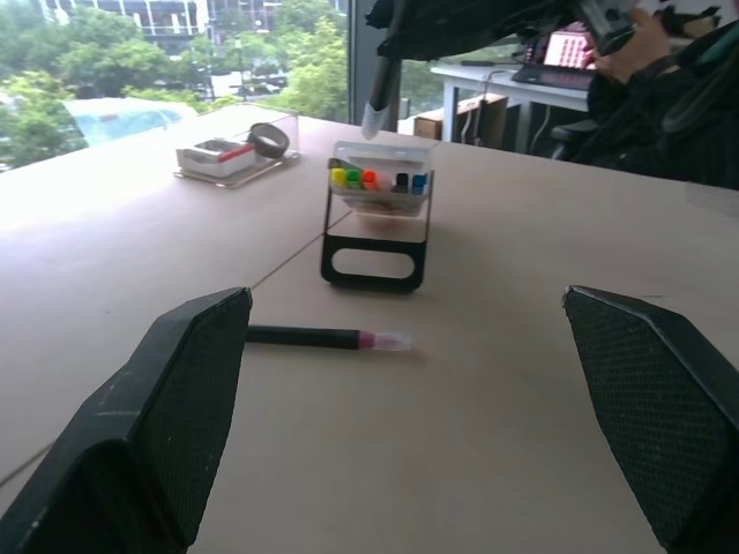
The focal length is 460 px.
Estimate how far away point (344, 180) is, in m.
0.313
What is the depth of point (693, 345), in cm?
6.8
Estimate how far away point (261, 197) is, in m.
0.477
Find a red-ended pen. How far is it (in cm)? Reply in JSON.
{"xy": [344, 339], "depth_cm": 28.4}
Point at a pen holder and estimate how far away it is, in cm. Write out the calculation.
Location: (409, 210)
Endpoints: (370, 288), (384, 146)
Span in the image = √((384 - 370)² + (288 - 146)²) = 143 px
Actual span ≈ 10.4 cm
Distance from the camera = focal length × actual span / span in the image = 460 × 10.4 / 143 = 33.5 cm
